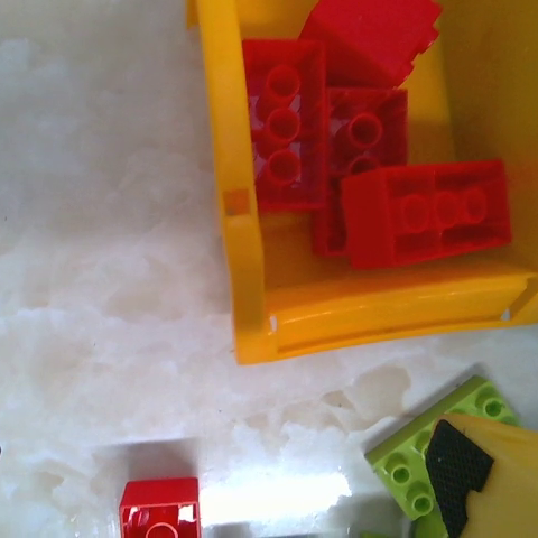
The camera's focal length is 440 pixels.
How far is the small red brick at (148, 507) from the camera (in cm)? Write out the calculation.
Actual span ≈ 3.2 cm
Edge pixels: (119, 507), (198, 507)
Apparent span = 198 - 119 = 79 px
Depth = focal length * actual span / apparent span = 440 * 3.2 / 79 = 17.8 cm
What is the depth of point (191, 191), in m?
0.193
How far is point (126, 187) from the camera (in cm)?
19.2
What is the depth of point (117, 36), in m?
0.190
